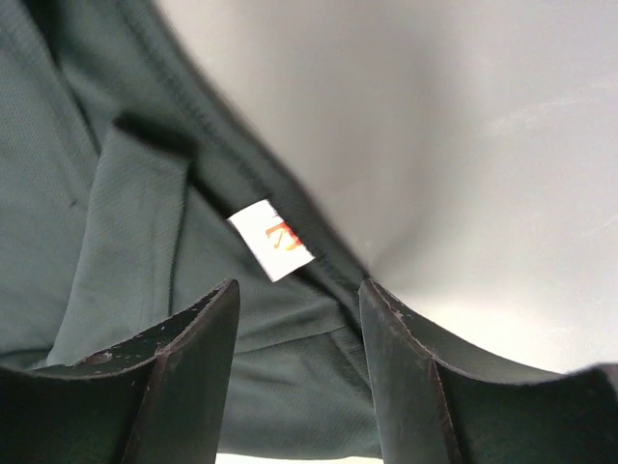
Let me know the length of the white label located at (272, 239). Use meters.

0.031 meters

